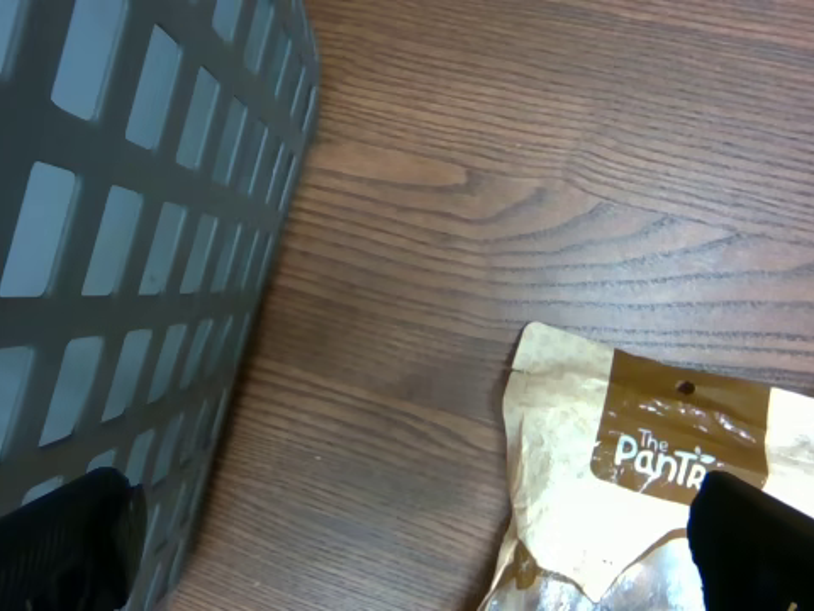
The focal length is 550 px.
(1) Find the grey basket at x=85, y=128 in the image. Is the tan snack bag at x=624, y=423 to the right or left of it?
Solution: right
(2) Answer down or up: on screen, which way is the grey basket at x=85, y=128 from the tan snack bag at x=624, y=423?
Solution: up
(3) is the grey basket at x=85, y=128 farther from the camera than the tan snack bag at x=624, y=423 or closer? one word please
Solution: closer
